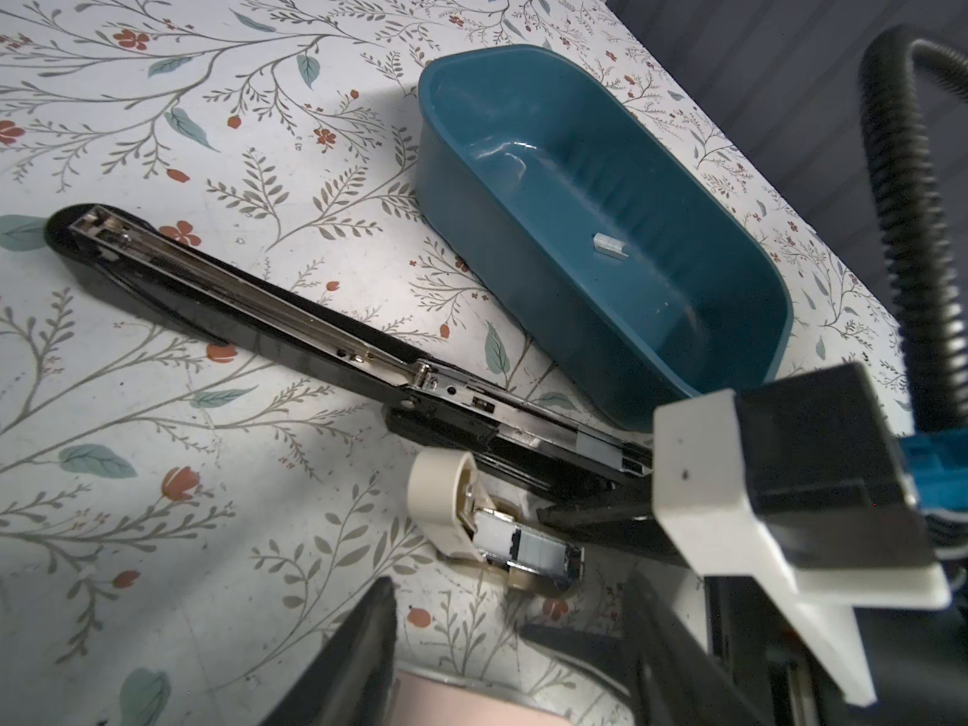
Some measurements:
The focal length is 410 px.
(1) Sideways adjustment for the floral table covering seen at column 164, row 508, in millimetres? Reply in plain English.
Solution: Relative to the jaws, the side-to-side position of the floral table covering seen at column 164, row 508 is 123 mm to the left.
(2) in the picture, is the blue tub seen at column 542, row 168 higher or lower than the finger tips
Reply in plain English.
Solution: The blue tub seen at column 542, row 168 is higher in the picture.
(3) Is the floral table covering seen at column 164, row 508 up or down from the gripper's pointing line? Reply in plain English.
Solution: To aim directly at the floral table covering seen at column 164, row 508, the end effector must shift, in its own frame, down.
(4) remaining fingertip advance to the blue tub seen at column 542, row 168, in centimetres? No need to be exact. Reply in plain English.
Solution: Along the gripper's pointing direction, the blue tub seen at column 542, row 168 lies ahead of the fingertips by 30 cm.
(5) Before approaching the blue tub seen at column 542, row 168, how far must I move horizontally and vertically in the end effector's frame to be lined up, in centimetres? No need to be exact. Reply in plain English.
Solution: To center the blue tub seen at column 542, row 168 on the tool axis, the gripper moves 3 cm to the right and 7 cm up.
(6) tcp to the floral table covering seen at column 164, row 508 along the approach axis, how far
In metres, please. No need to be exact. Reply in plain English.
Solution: Depth-wise, along the approach, the floral table covering seen at column 164, row 508 lies in front of the fingers by 0.05 m.
